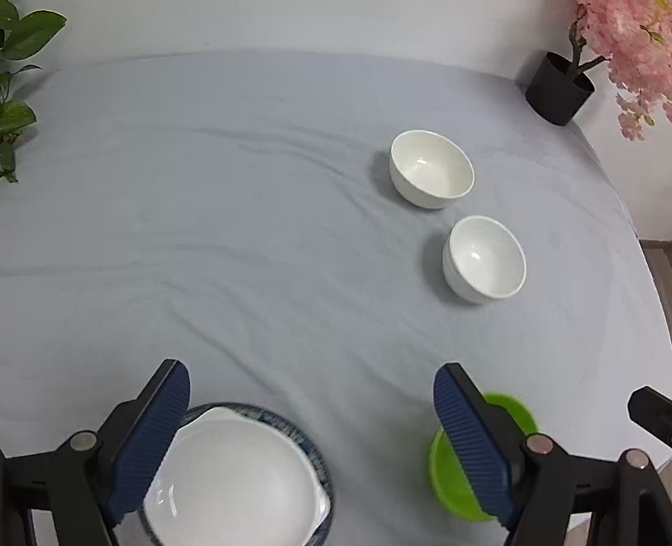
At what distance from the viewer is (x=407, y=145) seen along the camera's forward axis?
473mm

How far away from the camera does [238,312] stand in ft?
1.200

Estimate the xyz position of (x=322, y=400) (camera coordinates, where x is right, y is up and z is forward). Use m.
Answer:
(-0.011, -0.122, 0.344)

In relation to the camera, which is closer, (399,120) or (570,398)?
(570,398)

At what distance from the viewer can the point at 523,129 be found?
59.9cm

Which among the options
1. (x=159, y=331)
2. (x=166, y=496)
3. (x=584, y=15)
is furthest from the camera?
(x=584, y=15)

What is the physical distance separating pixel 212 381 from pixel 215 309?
2.85 inches

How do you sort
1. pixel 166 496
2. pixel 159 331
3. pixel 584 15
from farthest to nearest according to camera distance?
pixel 584 15, pixel 159 331, pixel 166 496

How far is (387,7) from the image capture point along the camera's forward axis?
52.5cm

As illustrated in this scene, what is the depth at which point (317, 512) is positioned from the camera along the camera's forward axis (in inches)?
10.99

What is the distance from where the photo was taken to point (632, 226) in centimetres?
55.9

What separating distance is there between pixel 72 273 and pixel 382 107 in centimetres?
48.8

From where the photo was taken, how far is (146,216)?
1.285 ft

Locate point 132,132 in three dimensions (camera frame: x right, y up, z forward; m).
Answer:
(-0.280, 0.195, 0.441)

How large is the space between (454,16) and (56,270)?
0.737 metres

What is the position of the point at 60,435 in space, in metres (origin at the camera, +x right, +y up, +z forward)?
(-0.268, -0.166, 0.272)

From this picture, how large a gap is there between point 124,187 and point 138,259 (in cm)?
10.7

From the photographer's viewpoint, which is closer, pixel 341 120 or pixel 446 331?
pixel 446 331

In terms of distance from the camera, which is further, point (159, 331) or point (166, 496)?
point (159, 331)

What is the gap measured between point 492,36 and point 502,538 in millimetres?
801

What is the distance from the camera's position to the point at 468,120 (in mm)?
571

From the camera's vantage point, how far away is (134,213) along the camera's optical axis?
15.39 inches

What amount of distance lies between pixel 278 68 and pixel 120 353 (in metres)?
0.488
